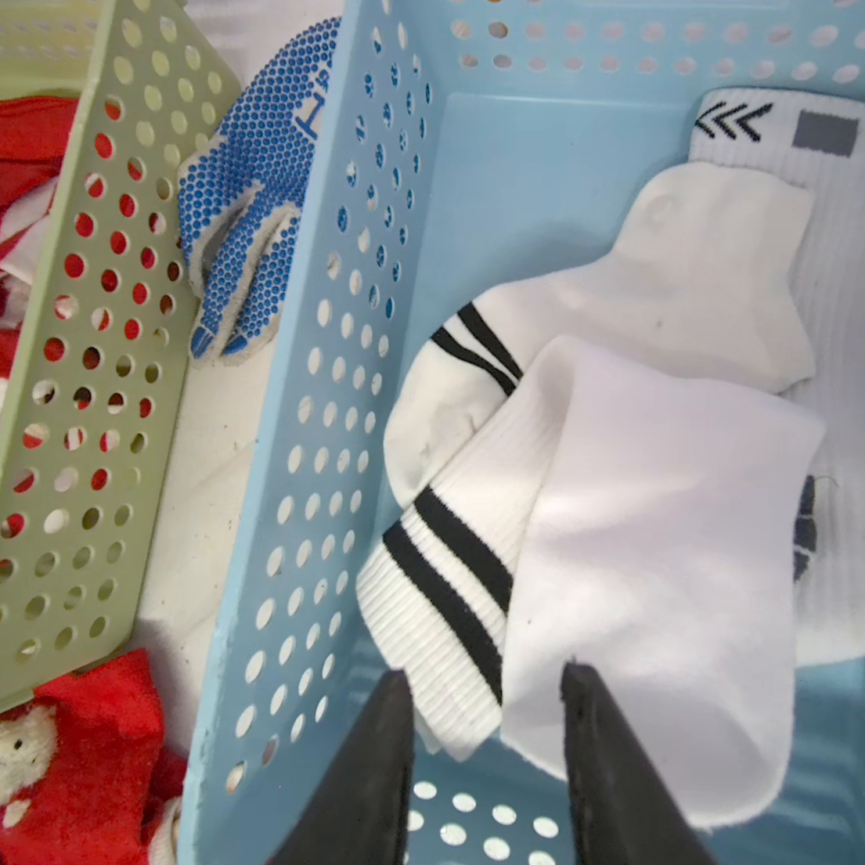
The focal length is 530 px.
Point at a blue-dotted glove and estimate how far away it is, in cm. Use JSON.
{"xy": [243, 180], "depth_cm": 25.0}
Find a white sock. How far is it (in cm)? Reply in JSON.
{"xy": [682, 300], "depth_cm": 19.7}
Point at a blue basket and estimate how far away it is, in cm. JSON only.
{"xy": [504, 115], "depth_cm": 24.1}
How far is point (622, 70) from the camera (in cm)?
21.6
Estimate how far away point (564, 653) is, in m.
0.16
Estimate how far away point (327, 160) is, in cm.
16.2
